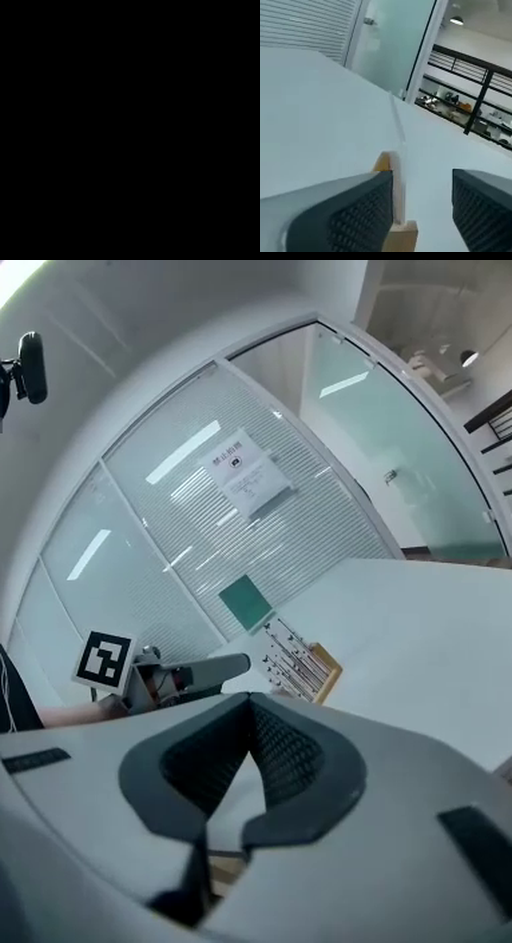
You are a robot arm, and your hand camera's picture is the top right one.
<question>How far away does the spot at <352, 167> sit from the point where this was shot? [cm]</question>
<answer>27.9 cm from the camera.</answer>
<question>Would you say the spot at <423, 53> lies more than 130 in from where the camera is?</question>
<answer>No.</answer>
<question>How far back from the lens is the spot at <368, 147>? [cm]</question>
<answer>Its depth is about 32.9 cm.</answer>
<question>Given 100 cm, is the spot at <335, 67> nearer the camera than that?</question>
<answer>Yes.</answer>
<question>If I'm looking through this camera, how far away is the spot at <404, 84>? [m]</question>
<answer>Its depth is about 1.977 m.</answer>
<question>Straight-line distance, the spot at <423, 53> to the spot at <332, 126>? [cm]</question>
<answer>Looks like 168.7 cm.</answer>
